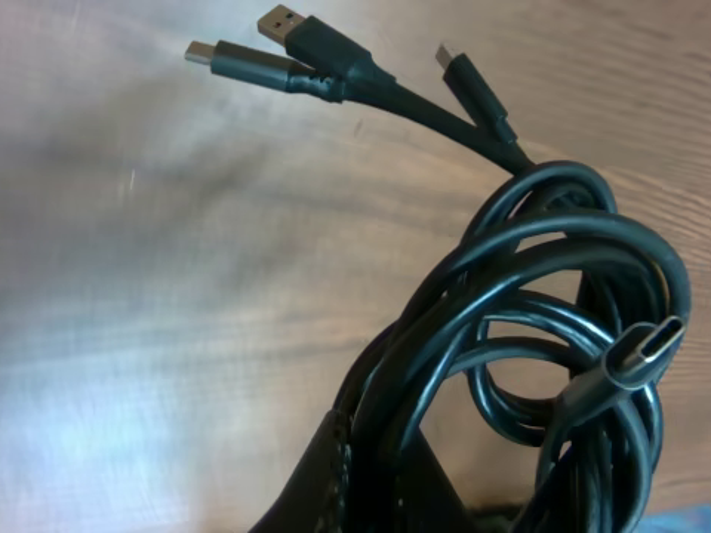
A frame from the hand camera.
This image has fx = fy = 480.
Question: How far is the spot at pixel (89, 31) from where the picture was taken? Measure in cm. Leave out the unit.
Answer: 26.2

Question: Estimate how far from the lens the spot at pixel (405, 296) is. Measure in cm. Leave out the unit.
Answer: 38.6

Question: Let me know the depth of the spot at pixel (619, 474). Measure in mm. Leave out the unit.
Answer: 106

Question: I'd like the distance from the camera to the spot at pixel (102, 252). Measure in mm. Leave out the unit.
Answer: 297

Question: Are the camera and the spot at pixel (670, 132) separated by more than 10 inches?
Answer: Yes

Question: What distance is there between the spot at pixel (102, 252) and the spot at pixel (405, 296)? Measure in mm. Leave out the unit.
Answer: 214

